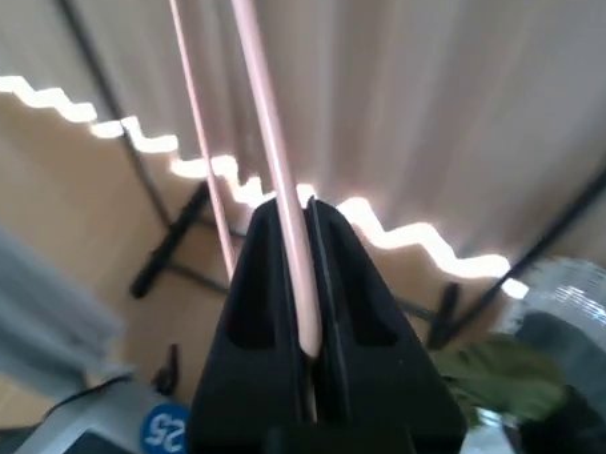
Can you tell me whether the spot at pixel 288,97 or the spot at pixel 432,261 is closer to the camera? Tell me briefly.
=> the spot at pixel 288,97
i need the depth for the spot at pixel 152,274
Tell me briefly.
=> Looks like 112.9 centimeters.
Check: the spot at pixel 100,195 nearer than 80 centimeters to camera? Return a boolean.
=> False
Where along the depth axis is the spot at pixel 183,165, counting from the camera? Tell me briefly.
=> I'd say 124.9 centimeters.
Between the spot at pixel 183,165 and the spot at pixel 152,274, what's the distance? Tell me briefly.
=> approx 33.5 centimeters
